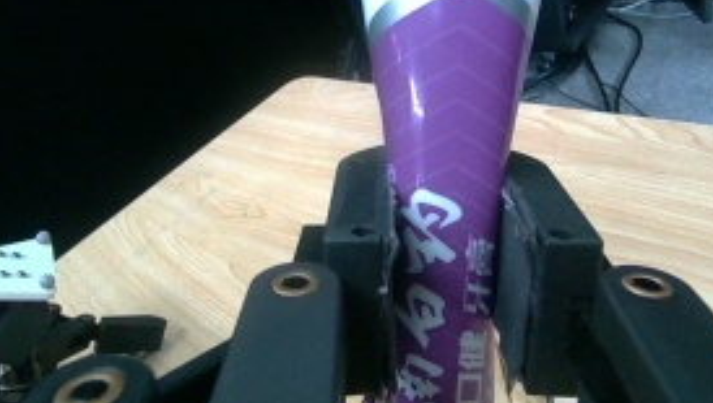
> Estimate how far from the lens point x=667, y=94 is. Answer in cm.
132
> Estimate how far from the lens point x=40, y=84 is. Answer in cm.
104
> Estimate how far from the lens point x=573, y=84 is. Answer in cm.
147
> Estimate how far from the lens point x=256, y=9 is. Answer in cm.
138
